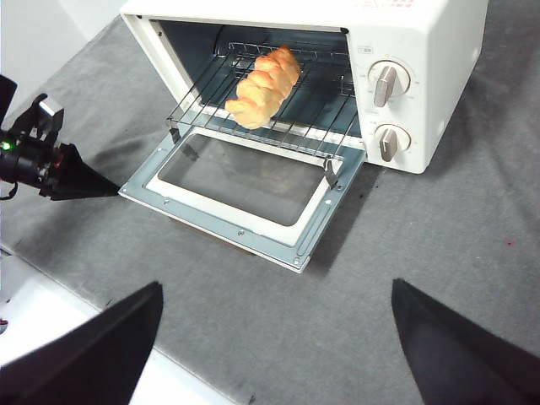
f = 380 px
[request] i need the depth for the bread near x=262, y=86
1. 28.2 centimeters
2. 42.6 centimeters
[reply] 2
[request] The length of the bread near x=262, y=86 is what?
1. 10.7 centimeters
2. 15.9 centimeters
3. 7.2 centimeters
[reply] 1
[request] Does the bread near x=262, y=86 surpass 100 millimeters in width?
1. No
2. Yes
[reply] 1
